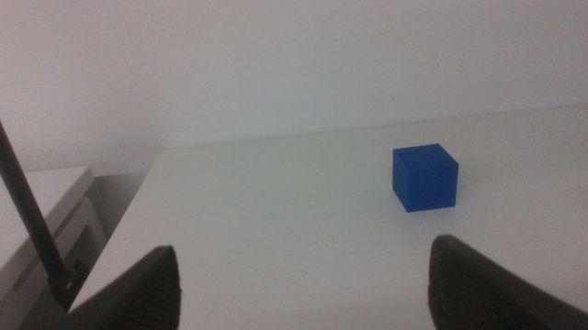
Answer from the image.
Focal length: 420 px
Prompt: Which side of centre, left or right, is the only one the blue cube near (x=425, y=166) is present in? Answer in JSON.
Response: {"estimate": "right"}

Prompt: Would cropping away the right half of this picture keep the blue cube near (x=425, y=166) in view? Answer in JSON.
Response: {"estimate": "no"}

